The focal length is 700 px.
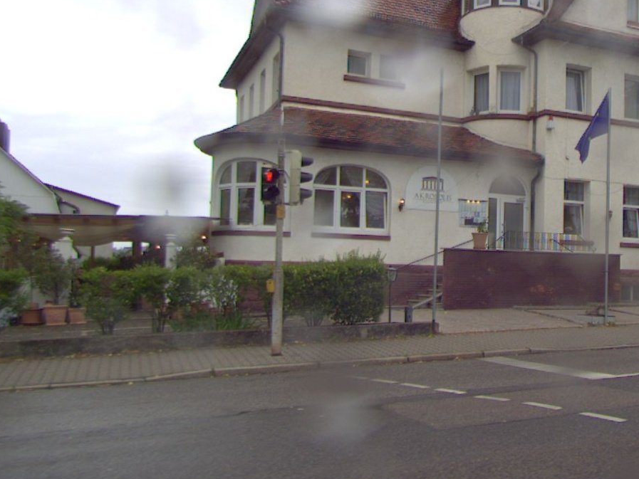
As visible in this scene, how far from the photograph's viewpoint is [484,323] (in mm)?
14550

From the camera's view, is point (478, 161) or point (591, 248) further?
point (478, 161)

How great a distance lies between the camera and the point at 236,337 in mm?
13053

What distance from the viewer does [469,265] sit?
59.1 feet

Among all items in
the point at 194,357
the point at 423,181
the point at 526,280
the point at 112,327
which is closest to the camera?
the point at 194,357

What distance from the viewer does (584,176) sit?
20.9 m

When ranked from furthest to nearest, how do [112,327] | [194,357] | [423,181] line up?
[423,181]
[112,327]
[194,357]

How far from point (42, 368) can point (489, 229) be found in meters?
13.5

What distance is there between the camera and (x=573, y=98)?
2136 cm

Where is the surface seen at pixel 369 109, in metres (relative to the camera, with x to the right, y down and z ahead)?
(1.54, -3.80, 21.45)

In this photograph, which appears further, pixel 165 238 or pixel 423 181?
pixel 423 181

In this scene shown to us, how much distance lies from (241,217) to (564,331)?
922 cm

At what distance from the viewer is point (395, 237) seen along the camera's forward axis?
19695mm

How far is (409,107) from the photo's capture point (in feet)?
71.7

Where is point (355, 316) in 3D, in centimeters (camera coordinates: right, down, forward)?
(73, 146, 1403)

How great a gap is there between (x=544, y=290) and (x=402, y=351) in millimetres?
8549

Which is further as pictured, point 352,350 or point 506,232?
point 506,232

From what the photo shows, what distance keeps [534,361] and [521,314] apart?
5862 mm

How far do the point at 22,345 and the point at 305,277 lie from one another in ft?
15.3

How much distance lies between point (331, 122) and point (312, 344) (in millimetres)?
8706

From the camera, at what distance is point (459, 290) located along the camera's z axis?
1799 centimetres

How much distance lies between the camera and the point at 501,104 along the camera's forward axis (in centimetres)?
2159

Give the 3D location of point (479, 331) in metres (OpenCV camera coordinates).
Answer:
(3.13, 1.74, 13.47)
